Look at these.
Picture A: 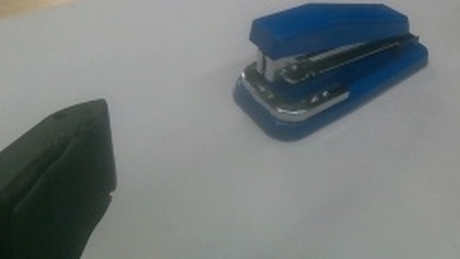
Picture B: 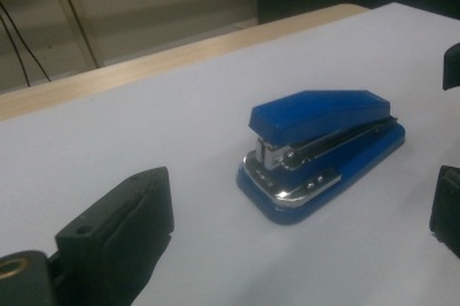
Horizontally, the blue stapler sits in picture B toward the right.
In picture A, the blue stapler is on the right.
